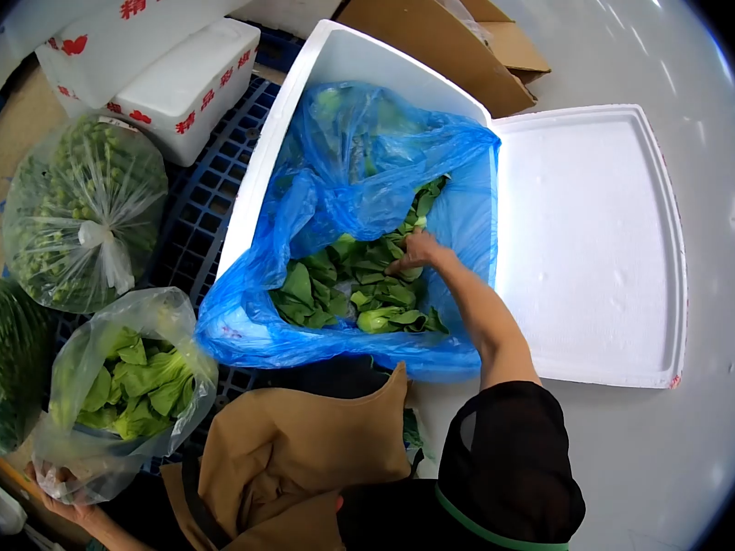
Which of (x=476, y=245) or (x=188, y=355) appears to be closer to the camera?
(x=188, y=355)

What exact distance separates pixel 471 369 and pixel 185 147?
2.292ft

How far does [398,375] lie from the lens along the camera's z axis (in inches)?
9.53

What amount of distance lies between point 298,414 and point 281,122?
0.354 meters

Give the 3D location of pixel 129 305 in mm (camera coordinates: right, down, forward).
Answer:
(-348, 43, 305)

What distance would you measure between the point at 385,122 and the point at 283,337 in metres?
0.474

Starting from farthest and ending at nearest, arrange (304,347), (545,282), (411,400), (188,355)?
(411,400) > (545,282) > (188,355) > (304,347)

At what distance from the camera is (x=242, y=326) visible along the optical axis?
0.285m

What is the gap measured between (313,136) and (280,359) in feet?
1.264

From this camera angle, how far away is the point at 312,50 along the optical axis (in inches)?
13.92

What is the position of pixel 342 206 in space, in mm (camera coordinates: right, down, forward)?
(-36, -102, 413)

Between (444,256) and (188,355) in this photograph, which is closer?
(188,355)

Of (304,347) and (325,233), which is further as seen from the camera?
(325,233)

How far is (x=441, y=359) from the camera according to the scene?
0.400 metres

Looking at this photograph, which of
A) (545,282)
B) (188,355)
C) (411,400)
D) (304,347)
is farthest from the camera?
(411,400)

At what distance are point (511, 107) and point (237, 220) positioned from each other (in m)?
0.896

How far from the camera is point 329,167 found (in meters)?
0.445

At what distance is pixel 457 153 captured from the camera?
1.769ft

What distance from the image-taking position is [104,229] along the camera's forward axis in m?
0.299

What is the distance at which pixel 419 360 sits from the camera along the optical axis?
385 millimetres

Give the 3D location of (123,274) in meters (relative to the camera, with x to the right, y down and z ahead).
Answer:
(-0.412, -0.003, 0.348)

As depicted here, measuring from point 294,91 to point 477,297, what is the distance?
1.336ft

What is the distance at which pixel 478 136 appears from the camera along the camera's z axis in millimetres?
528
